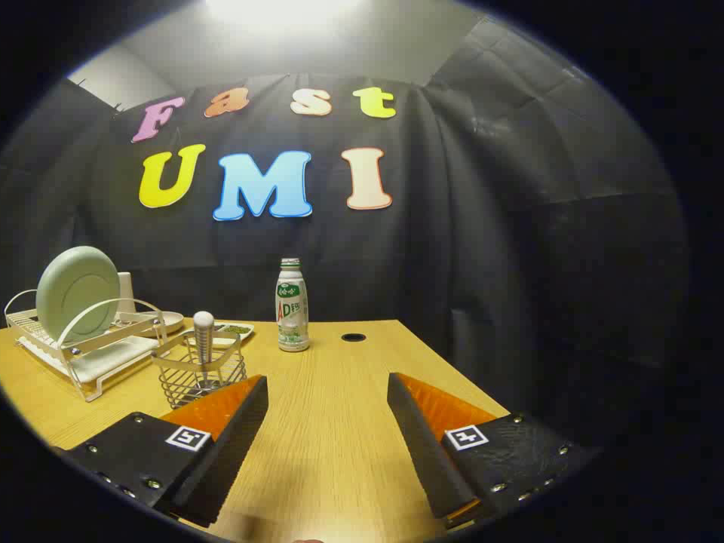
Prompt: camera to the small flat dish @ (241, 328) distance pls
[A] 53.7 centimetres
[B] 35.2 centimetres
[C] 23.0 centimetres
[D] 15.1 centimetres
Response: [A] 53.7 centimetres

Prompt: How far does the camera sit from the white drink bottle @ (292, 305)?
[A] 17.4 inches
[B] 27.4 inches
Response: [A] 17.4 inches

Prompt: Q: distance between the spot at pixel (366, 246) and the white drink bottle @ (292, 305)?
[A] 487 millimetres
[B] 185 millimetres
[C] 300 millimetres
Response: [A] 487 millimetres

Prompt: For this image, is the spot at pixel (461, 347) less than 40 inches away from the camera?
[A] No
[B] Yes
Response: [B] Yes

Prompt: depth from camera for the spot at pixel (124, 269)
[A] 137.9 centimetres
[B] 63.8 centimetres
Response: [B] 63.8 centimetres

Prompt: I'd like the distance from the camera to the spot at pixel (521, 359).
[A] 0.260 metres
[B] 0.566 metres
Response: [B] 0.566 metres

